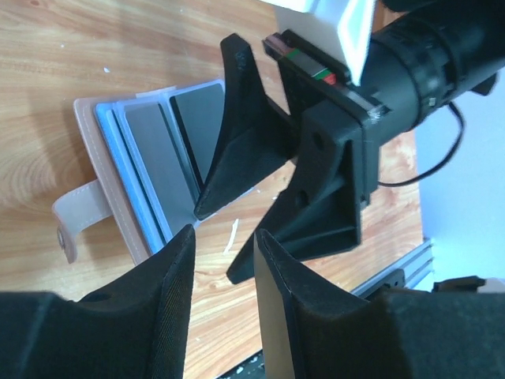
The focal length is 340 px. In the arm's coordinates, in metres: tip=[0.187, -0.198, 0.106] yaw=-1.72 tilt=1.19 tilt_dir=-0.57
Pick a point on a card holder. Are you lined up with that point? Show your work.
Card holder: pixel (150, 133)
Spot straight below the gripper: (133, 234)
Error right in the image ≈ 0.005 m
Error up in the image ≈ 0.063 m
Image right, in the arm's axes = (cos(yaw), sin(yaw)) = (cos(-1.72), sin(-1.72)) = (-0.149, -0.989)
Image up, in the arm's axes = (-sin(yaw), cos(yaw)) = (0.989, -0.149)
Move = error right * image right + error up * image up = 0.005 * (-0.149, -0.989) + 0.063 * (0.989, -0.149) = (0.062, -0.014) m
New position = tip + move = (0.187, -0.198) + (0.062, -0.014) = (0.249, -0.212) m
Length of the move = sqrt(0.062^2 + (-0.014)^2) = 0.064 m
Lined up (within 0.02 m)? 0.064 >= 0.02, so no
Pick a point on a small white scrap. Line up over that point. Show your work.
Small white scrap: pixel (236, 224)
Spot straight below the gripper: (133, 234)
Error right in the image ≈ 0.112 m
Error up in the image ≈ 0.013 m
Image right, in the arm's axes = (cos(yaw), sin(yaw)) = (cos(-1.72), sin(-1.72)) = (-0.149, -0.989)
Image up, in the arm's axes = (-sin(yaw), cos(yaw)) = (0.989, -0.149)
Move = error right * image right + error up * image up = 0.112 * (-0.149, -0.989) + 0.013 * (0.989, -0.149) = (-0.004, -0.113) m
New position = tip + move = (0.187, -0.198) + (-0.004, -0.113) = (0.183, -0.311) m
Length of the move = sqrt((-0.004)^2 + (-0.113)^2) = 0.113 m
Lined up to begin with (within 0.02 m)? 0.113 >= 0.02, so no
